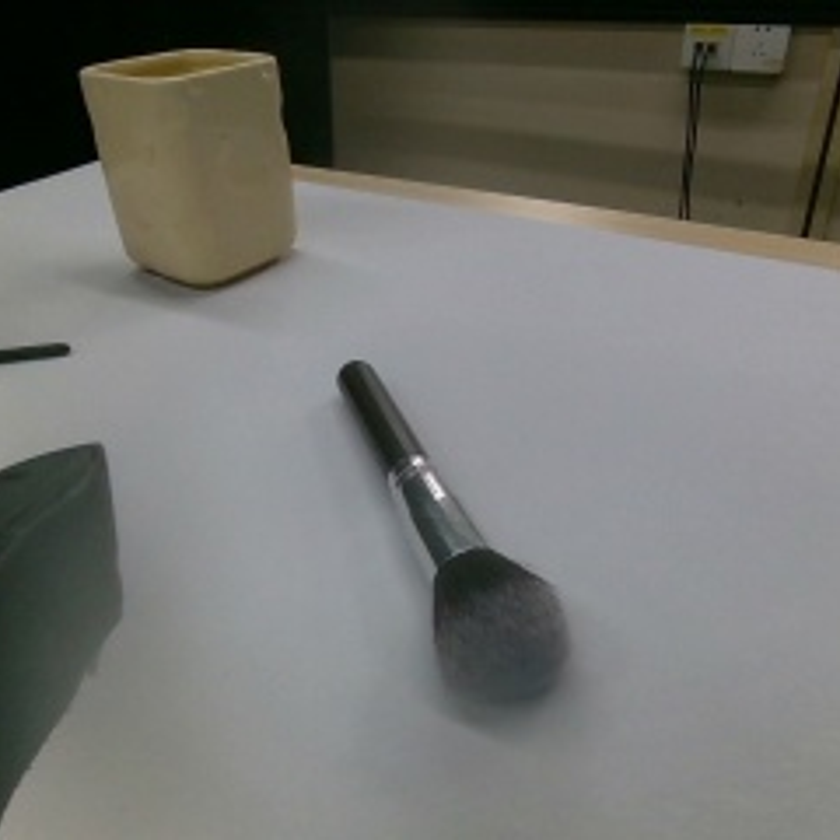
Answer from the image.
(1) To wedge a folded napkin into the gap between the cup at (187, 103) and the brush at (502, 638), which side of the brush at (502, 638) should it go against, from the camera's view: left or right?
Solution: left
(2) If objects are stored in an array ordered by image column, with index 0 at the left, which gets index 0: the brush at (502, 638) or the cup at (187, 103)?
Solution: the cup
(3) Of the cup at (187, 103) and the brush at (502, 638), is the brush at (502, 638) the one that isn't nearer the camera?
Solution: no
